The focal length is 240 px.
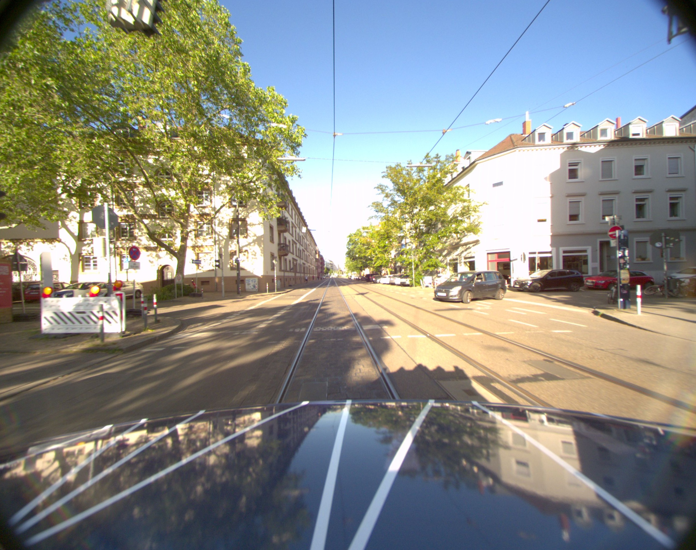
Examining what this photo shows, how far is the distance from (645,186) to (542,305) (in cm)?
2034

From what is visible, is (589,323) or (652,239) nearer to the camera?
(589,323)

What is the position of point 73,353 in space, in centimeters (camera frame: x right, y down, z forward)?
(-629, 173, 558)

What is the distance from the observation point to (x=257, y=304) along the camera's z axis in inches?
575

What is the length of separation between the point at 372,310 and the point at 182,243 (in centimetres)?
1749

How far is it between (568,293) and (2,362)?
24.6 m

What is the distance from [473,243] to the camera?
24.8 m

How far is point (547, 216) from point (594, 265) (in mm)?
5733

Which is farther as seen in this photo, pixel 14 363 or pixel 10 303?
pixel 10 303

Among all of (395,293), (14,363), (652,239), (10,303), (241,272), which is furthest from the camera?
(241,272)

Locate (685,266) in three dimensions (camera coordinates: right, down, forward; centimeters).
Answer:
(2846, -94, 2066)

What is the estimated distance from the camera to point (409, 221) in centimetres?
2890

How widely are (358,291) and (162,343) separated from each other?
60.9 ft

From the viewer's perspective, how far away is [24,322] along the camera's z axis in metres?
10.1

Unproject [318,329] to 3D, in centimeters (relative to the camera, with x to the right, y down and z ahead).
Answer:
(-99, 163, 776)

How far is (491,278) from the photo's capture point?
12800 millimetres

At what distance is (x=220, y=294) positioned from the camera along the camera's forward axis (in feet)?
71.5

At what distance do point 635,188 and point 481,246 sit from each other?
12764mm

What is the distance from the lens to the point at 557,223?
2113 cm

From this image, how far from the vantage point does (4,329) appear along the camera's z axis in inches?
349

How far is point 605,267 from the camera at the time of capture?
22049 millimetres

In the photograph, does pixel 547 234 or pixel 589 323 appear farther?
pixel 547 234

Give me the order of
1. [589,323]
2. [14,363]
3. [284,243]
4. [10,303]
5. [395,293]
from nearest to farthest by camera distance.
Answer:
[14,363] → [589,323] → [10,303] → [395,293] → [284,243]
